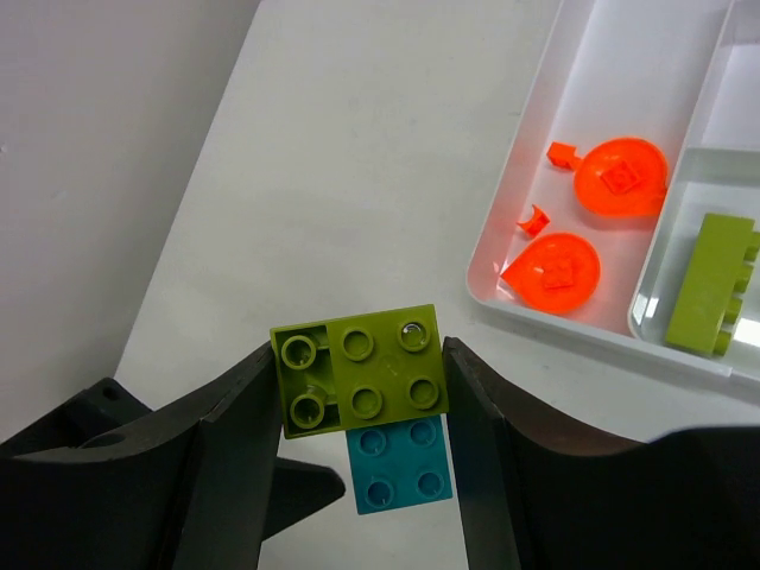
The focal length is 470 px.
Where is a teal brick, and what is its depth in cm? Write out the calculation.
Location: (400, 462)
Edge pixels: (393, 424), (407, 506)
Size in pixels = √((407 - 393)² + (506 - 424)²) = 83 px
Physical size ≈ 2.4 cm
Distance = focal length × physical size / size in pixels = 470 × 2.4 / 83 = 13.6 cm
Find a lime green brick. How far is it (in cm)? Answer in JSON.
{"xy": [361, 371], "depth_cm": 13.0}
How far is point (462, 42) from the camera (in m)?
0.372
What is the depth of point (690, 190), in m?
0.249
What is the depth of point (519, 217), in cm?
30.1
